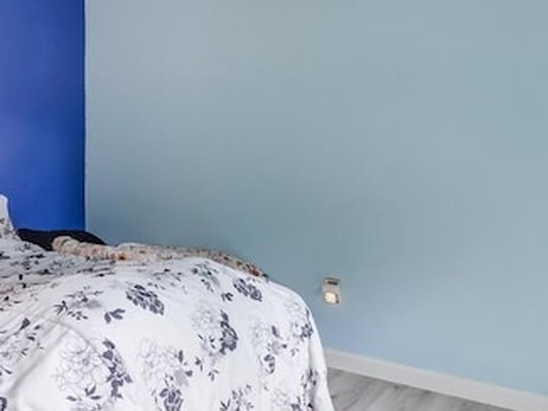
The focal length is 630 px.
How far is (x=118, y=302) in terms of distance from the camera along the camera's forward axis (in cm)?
176

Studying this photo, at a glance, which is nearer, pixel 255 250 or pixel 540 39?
pixel 540 39

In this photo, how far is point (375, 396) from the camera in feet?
9.94

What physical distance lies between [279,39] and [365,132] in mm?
673

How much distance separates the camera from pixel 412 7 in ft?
9.83

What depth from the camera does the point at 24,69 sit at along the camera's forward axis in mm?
3482

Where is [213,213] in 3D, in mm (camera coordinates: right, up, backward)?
(-354, -42, -3627)

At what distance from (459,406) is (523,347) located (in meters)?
0.38

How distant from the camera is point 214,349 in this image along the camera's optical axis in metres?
1.94

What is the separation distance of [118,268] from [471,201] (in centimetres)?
168

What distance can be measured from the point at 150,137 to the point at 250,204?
0.78m

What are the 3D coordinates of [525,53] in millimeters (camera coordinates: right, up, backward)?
(1060, 657, -2816)

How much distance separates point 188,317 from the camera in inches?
75.4

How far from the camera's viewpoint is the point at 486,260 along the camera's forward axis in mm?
2999

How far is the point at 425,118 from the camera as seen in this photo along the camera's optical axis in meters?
3.03

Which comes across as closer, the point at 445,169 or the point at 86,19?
the point at 445,169

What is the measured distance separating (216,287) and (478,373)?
151 cm

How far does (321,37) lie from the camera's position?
3.20 meters

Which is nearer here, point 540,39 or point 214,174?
point 540,39

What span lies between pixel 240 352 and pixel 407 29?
177 cm

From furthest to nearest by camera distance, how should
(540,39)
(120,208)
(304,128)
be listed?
(120,208) > (304,128) > (540,39)

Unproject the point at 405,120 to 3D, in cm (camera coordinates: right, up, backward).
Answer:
(61, 41, -307)

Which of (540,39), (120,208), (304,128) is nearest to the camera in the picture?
(540,39)
